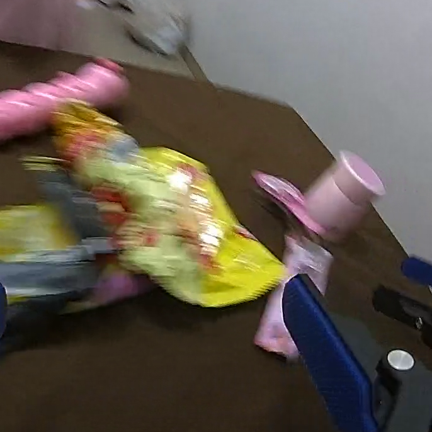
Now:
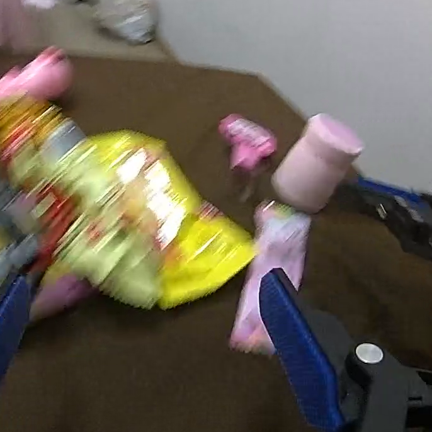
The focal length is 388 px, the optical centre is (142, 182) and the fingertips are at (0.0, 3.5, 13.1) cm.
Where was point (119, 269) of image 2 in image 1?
[172, 273]
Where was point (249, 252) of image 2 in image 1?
[279, 271]
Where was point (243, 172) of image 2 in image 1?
[275, 200]
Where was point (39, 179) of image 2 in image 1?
[101, 183]
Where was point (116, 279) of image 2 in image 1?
[168, 281]
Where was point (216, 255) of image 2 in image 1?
[249, 270]
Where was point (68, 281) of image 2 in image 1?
[126, 277]
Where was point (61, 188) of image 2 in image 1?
[122, 194]
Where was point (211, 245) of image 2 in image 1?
[244, 260]
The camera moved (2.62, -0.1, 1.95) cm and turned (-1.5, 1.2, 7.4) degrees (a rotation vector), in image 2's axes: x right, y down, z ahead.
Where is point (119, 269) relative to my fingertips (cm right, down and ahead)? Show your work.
In image 1: (172, 273)
Lens distortion: small
Corrected for the turn = (172, 273) rotated by (1.5, -1.2, -7.4) degrees = (174, 258)
Shift in x = 174 − 119 = 55 px
Pixels from centre = 174 − 142 = 32 px
Depth = (focal length × move right − pixels from centre × move ahead) ÷ shift = (388 × 2.62 − 32 × 1.95) ÷ 55 = (1016.56 − 62.4) ÷ 55 = 954.16 ÷ 55 = 17.3 cm
Right of the camera = (x − centre x) × depth ÷ focal length = (119 − 142) × 17.3 ÷ 388 = -1.0 cm
Down from the camera = (y − centre y) × depth ÷ focal length = (269 − 182) × 17.3 ÷ 388 = 3.9 cm
Offset = (right, down, depth) − fingertips = (-1.0, 3.9, 17.3) − (0.0, 3.5, 13.1) = (-1.0, 0.4, 4.2) cm
Would closing now pinch that exact spot? no
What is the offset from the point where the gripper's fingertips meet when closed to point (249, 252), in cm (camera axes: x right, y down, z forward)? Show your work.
In image 1: (279, 271)
Lens distortion: too large to triangulate
Depth ≈ 21.4 cm
Right of the camera ≈ 6.1 cm
Down from the camera ≈ 4.0 cm
Offset = (right, down, depth) − fingertips = (6.1, 4.0, 21.4) − (0.0, 3.5, 13.1) = (6.1, 0.5, 8.3) cm
Would closing now pinch that exact spot? no
